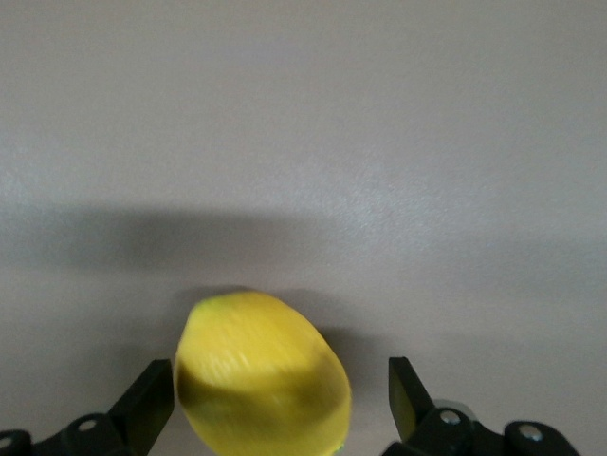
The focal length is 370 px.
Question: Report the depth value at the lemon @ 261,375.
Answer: Approximately 12.9 centimetres

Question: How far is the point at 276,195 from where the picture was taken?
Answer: Approximately 18.4 centimetres

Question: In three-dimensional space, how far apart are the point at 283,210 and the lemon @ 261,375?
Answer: Approximately 8.3 centimetres

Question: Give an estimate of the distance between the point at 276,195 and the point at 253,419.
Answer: Approximately 10.1 centimetres

